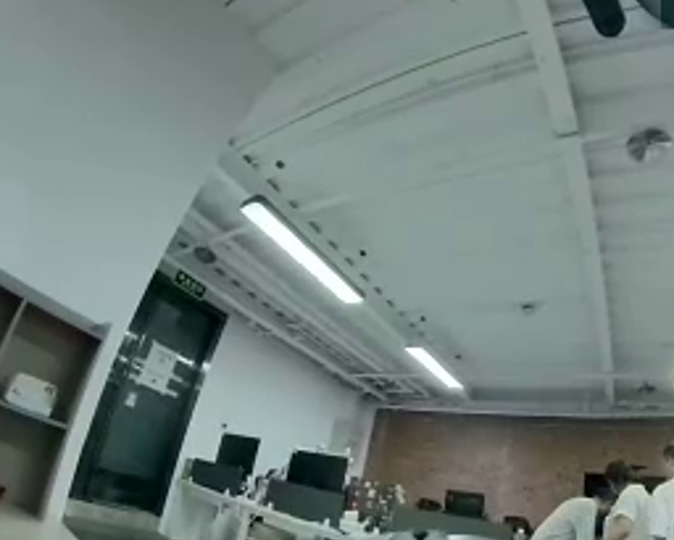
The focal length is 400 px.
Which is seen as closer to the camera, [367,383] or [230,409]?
[230,409]

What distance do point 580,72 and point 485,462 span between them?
430.3cm

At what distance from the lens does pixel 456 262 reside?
3.062 m

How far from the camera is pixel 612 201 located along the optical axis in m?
2.101

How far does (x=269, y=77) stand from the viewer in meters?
2.067

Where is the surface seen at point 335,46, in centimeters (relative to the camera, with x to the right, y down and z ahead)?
(-3.4, -113.2, 194.5)

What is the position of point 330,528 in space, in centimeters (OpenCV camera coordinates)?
(-10.4, 182.6, 246.7)

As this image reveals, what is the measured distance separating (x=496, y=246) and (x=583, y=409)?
2781mm

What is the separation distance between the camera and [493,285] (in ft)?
10.362

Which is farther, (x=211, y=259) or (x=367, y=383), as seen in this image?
(x=367, y=383)

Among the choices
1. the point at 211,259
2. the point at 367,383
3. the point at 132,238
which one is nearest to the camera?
the point at 132,238

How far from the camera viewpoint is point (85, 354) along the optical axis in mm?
1197

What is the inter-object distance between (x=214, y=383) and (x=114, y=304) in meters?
3.318

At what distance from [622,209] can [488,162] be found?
923 mm

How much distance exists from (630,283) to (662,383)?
196.0 cm

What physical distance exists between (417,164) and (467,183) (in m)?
0.332

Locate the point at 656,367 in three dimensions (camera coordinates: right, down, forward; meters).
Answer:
(3.461, 0.954, 3.355)

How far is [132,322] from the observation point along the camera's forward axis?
156.73 inches

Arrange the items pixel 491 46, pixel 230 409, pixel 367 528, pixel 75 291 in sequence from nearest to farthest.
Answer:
pixel 75 291 → pixel 491 46 → pixel 367 528 → pixel 230 409

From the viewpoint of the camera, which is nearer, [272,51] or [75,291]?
[75,291]

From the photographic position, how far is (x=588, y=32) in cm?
145.9

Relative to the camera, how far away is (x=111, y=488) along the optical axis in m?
3.369

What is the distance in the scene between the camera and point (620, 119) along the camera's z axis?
1.698m
